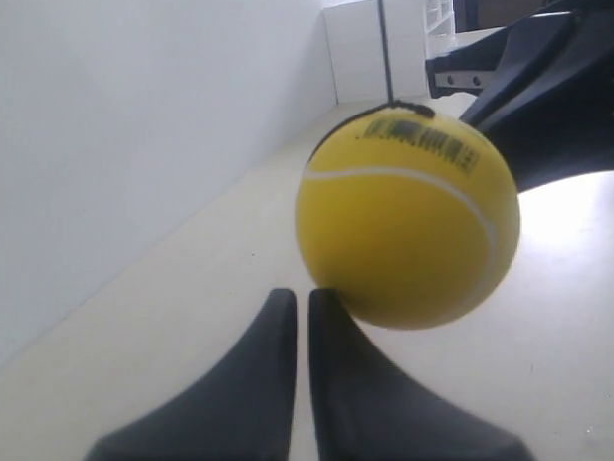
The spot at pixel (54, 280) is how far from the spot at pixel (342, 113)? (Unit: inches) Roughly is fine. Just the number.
29
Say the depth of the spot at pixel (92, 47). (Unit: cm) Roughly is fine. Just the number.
57
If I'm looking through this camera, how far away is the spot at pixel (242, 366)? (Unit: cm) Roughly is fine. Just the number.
8
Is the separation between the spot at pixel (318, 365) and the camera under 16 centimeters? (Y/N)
Y.
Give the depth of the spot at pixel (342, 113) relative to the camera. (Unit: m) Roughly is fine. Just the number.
1.12
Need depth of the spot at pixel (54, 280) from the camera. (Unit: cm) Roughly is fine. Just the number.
56
